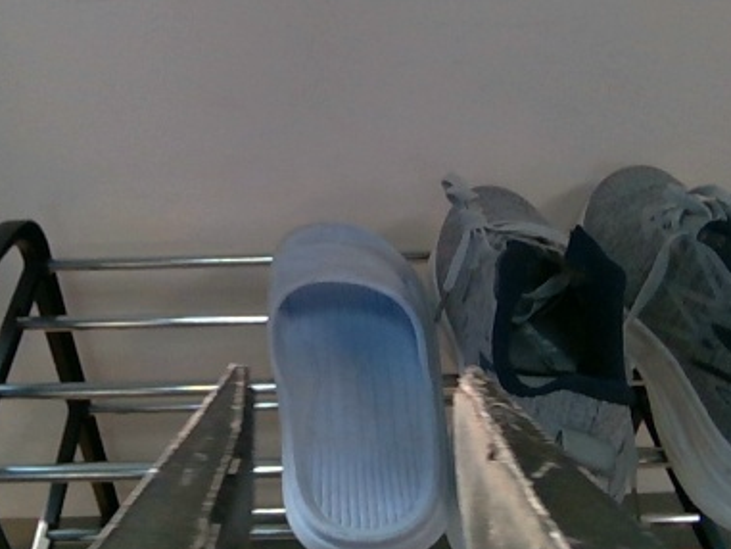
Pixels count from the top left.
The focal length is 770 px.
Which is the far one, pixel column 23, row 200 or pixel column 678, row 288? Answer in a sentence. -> Pixel column 23, row 200 is the farther one.
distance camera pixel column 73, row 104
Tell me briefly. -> Somewhere near 19 in.
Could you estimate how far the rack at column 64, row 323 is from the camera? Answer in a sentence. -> Its depth is about 20 in.
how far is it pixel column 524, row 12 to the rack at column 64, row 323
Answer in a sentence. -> I'd say 14 in.
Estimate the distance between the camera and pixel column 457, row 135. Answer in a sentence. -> Pixel column 457, row 135 sits about 21 in away.
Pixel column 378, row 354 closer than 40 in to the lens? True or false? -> True.
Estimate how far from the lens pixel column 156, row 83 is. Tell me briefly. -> Approximately 19 in.
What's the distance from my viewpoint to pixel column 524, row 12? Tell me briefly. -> Somewhere near 19 in.
